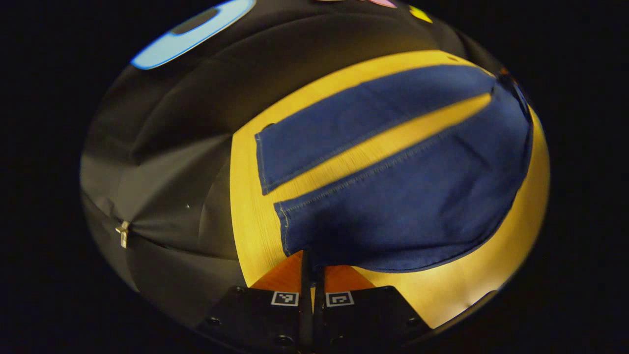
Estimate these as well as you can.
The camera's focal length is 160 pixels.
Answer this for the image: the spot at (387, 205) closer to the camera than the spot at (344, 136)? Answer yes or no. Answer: Yes
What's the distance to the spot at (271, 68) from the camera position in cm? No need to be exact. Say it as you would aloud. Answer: Twenty-nine centimetres
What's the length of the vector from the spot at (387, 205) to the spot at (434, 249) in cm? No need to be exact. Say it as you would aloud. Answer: Nine centimetres
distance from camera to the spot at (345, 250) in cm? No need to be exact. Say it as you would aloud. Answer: Seventeen centimetres
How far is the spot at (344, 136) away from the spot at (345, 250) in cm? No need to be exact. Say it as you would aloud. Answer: Twenty centimetres
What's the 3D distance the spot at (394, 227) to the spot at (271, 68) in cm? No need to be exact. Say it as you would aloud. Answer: Forty-five centimetres
